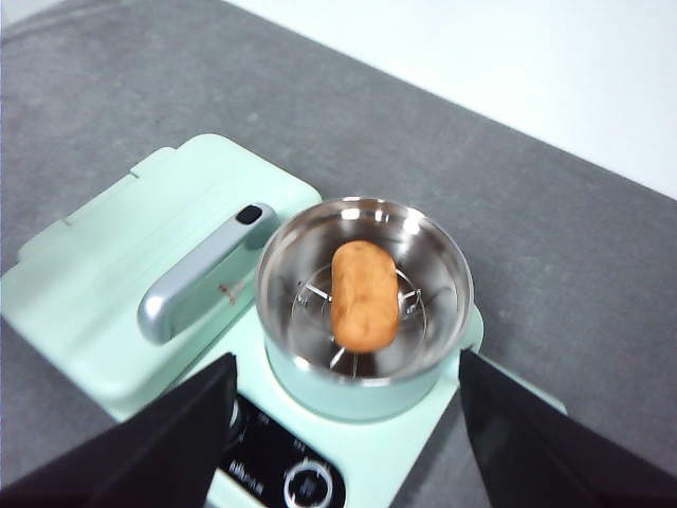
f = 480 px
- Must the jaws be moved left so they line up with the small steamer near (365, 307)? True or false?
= false
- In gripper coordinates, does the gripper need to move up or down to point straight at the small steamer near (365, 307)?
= down
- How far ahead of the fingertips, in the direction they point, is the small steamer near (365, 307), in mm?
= 191
